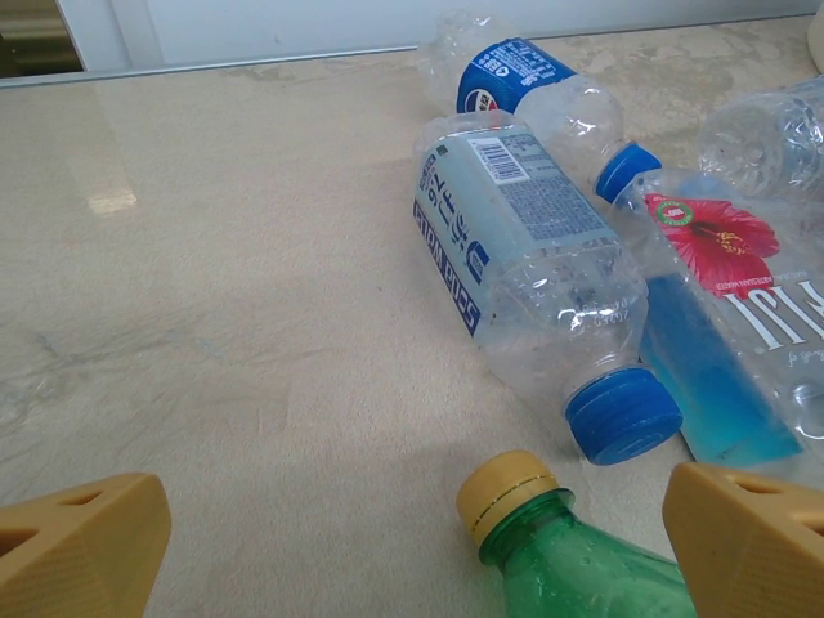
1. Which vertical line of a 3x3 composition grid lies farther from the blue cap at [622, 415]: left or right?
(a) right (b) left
(b) left
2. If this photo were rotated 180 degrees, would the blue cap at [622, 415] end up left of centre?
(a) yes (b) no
(a) yes
